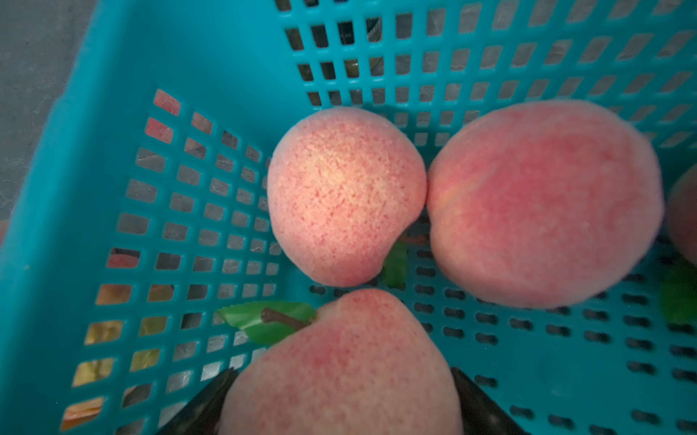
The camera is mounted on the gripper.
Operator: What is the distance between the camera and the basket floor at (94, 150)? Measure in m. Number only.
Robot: 0.071
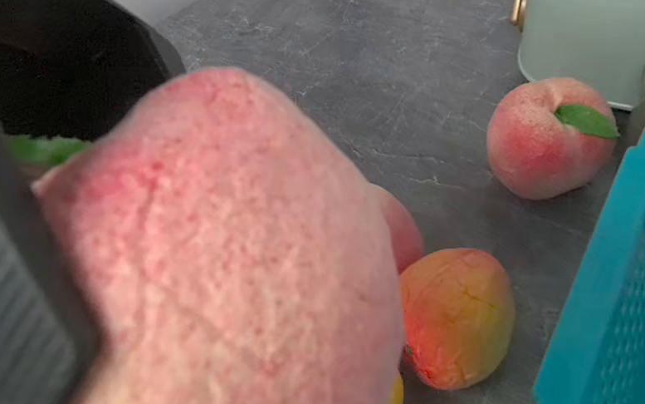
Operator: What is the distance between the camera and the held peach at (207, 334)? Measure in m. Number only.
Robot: 0.064
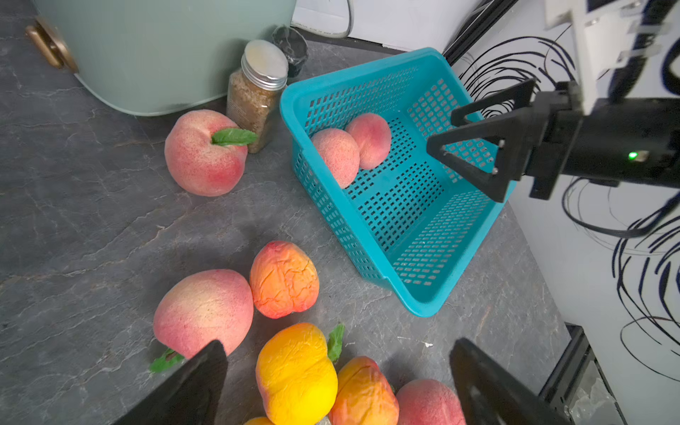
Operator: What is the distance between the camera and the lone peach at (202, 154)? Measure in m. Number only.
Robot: 0.216
